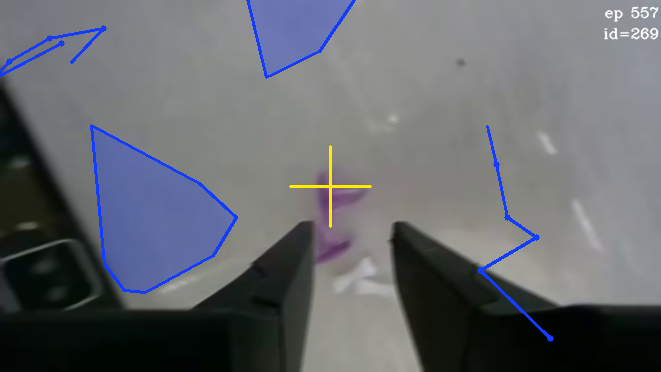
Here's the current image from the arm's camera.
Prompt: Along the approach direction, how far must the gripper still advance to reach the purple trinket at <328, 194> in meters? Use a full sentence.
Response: The gripper's remaining advance to be level with the purple trinket at <328, 194> is 0.057 metres.

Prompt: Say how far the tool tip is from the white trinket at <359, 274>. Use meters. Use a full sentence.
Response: The white trinket at <359, 274> sits 0.063 metres from the gripper's fingertips.

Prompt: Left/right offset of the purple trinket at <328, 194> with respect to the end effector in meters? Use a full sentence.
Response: The lateral move that lines the hand up with the purple trinket at <328, 194> is 0.011 metres to the left.

